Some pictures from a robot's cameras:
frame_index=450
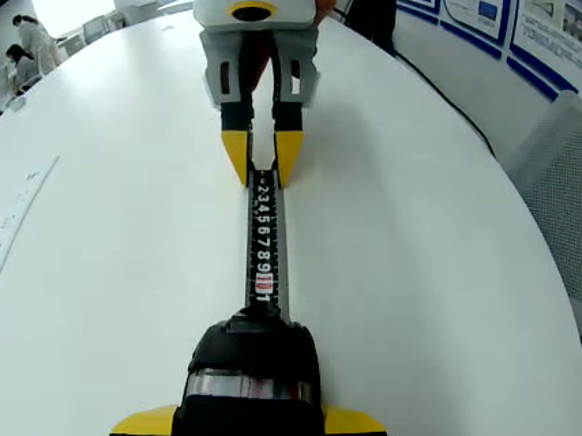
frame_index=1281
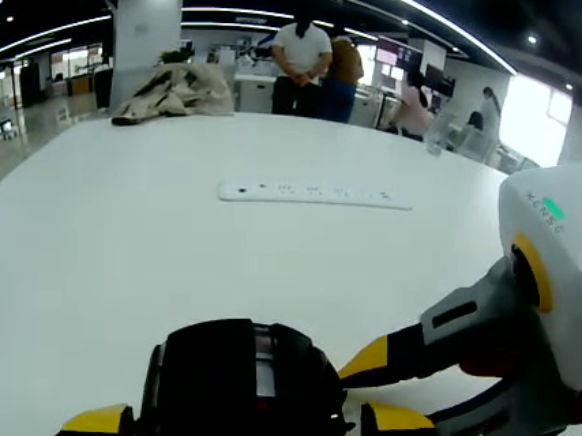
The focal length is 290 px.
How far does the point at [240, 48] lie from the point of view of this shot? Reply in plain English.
The depth is 510.5 centimetres.
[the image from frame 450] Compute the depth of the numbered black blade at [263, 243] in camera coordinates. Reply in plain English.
It's roughly 19.6 centimetres from the lens.
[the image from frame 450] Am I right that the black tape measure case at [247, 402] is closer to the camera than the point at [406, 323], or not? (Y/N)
Y.
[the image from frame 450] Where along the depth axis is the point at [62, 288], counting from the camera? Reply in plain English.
It's roughly 17.6 centimetres from the lens.
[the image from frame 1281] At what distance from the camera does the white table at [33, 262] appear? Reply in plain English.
It's 20.5 centimetres away.
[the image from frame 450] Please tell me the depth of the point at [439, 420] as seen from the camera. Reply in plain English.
It's 12.5 centimetres away.
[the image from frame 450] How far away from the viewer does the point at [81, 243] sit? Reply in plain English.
The point at [81, 243] sits about 20.6 centimetres away.
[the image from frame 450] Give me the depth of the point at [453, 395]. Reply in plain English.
13.4 centimetres, roughly.
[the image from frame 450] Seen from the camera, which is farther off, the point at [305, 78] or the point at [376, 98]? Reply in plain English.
That would be the point at [376, 98].
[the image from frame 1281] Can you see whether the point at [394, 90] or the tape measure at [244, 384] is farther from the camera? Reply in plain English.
The more distant is the point at [394, 90].
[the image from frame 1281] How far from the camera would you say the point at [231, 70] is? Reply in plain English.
Depth: 276.5 centimetres.
